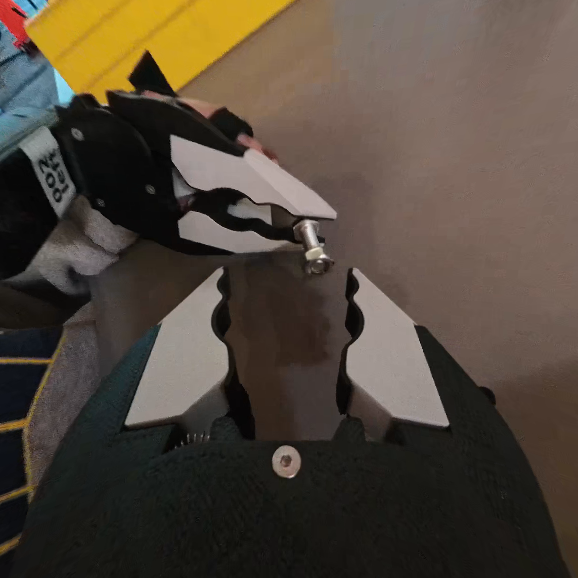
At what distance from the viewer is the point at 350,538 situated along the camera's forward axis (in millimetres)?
40

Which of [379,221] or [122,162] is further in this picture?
[379,221]

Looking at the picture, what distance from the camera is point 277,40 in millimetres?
261

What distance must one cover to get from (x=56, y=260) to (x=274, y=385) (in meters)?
0.21

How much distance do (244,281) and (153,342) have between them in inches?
4.58

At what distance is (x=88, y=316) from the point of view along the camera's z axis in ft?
0.78

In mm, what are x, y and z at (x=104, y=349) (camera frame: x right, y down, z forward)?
(-166, 54, 222)

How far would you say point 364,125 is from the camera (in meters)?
0.20

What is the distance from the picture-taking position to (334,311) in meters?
0.17

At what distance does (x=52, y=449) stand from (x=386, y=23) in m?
0.43

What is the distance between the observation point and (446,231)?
161 millimetres

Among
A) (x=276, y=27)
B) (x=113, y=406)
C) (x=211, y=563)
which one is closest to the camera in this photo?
(x=211, y=563)

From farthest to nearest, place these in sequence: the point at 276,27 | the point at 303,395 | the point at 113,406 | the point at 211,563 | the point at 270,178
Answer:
the point at 276,27 > the point at 303,395 > the point at 270,178 > the point at 113,406 > the point at 211,563

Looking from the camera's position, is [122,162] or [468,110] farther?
[468,110]

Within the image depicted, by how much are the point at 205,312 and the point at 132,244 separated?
20.0 centimetres

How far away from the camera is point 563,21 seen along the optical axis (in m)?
0.17

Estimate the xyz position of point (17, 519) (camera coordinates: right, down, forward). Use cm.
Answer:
(-15.0, 12.7, 13.6)

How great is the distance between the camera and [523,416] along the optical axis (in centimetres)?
12.6

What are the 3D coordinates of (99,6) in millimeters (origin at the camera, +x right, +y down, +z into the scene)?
(-158, -235, 206)

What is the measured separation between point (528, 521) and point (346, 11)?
1.217ft

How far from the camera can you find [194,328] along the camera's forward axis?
0.09 metres

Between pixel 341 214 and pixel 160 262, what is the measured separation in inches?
6.59

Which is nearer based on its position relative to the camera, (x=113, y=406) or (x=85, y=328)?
(x=113, y=406)
